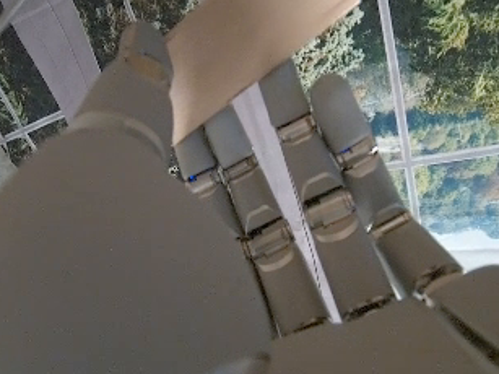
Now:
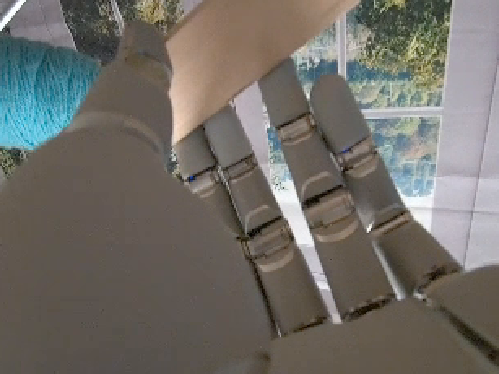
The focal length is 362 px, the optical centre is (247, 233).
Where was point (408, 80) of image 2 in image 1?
[479, 119]
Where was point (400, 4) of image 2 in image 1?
[459, 45]
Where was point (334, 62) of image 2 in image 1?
[390, 113]
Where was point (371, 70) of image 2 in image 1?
[434, 115]
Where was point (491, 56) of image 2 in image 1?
out of view
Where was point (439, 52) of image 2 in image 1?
out of view
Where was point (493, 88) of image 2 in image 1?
out of view
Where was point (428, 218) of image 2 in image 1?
out of view
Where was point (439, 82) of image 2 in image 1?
out of view
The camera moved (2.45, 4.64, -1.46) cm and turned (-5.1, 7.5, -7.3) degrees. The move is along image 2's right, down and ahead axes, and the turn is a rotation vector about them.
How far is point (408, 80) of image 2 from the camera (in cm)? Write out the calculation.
In image 1: (479, 119)
Lens distortion: small, but non-square pixels can throw off triangulation
Estimated depth ≈ 43.2 cm
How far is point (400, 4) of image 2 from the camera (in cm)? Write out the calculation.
In image 1: (459, 45)
Lens distortion: small, but non-square pixels can throw off triangulation
Estimated depth ≈ 40.0 cm
